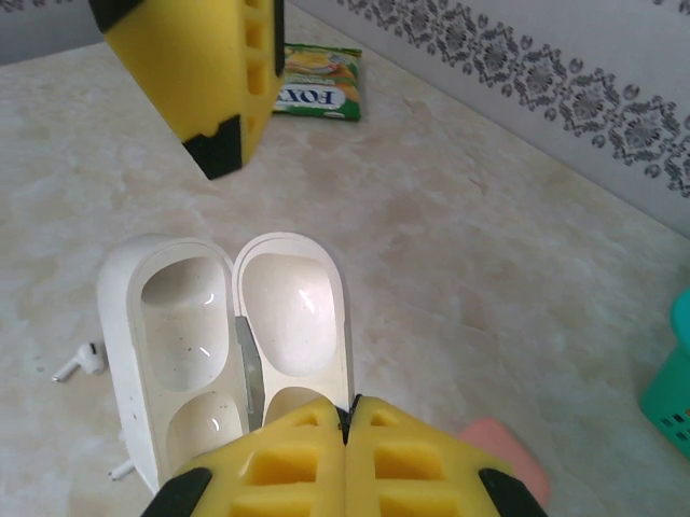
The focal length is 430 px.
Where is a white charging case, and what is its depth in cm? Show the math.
Pixel: (174, 295)
Endpoints: (111, 371), (348, 323)
Size in pixels = sqrt((348 - 111)^2 + (371 - 323)^2) = 242 px
Physical size: about 4.6 cm
Depth = focal length * physical size / size in pixels = 430 * 4.6 / 242 = 8.2 cm
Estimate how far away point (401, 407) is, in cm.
29.5
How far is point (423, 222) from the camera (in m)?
0.41
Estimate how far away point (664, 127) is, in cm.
39.9
